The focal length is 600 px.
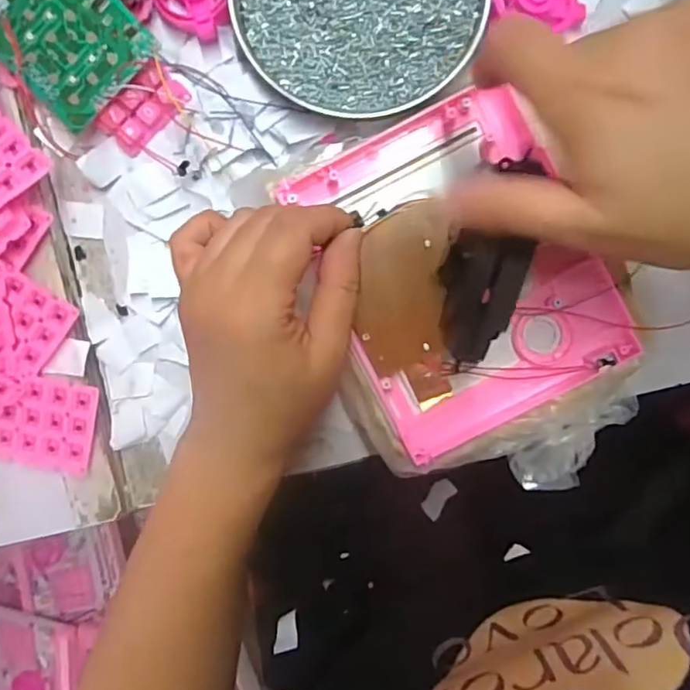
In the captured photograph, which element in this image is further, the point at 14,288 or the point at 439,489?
the point at 439,489

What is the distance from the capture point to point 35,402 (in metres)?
0.341

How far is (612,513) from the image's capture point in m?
0.407

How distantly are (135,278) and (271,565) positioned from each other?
24.9 centimetres

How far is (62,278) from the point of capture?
0.343m

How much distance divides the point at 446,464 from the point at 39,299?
0.240 metres

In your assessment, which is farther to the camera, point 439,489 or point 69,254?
point 439,489

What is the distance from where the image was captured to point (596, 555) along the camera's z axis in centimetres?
40.8

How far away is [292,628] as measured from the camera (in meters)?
0.449

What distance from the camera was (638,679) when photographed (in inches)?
9.04

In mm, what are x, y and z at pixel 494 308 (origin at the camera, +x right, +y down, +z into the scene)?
(70, -18, 283)

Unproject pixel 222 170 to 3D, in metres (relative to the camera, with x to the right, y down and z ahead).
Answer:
(-0.072, -0.103, 0.342)

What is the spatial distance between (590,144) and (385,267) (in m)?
0.134

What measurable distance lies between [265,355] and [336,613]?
0.265 m

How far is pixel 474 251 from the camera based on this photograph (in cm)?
28.3

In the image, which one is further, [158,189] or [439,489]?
[439,489]

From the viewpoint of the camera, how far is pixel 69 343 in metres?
0.339

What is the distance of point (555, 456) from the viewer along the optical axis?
1.100ft

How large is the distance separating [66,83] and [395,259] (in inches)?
7.96

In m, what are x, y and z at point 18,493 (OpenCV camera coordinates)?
(-0.192, 0.086, 0.355)

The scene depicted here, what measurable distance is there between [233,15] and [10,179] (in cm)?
14.9
